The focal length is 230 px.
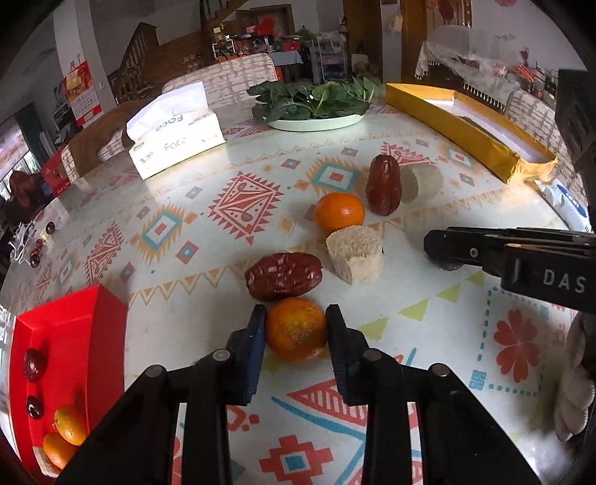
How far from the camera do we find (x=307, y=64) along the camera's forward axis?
283.6 cm

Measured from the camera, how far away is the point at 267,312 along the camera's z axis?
0.377ft

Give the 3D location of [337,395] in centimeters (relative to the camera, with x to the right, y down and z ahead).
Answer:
(2.1, 7.6, 10.3)

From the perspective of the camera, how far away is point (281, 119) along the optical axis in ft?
0.935

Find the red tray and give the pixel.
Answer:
[75, 336]

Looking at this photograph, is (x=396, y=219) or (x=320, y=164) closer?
(x=396, y=219)

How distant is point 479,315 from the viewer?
113mm

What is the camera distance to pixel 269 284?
0.123 metres

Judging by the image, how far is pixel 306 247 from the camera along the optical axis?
0.166 metres

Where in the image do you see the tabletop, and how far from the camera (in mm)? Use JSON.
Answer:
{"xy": [224, 179], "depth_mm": 240}

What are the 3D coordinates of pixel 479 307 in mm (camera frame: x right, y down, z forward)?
(125, 38, 116)

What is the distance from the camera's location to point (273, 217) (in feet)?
0.623

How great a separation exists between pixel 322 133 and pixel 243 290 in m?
0.245

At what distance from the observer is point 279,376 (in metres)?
0.113

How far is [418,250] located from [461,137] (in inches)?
9.17

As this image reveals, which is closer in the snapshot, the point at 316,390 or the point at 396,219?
the point at 316,390

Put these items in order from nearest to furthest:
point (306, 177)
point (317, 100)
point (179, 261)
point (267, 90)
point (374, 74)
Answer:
point (179, 261) → point (306, 177) → point (317, 100) → point (267, 90) → point (374, 74)

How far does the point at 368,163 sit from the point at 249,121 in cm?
25.0

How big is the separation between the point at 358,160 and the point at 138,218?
0.262m
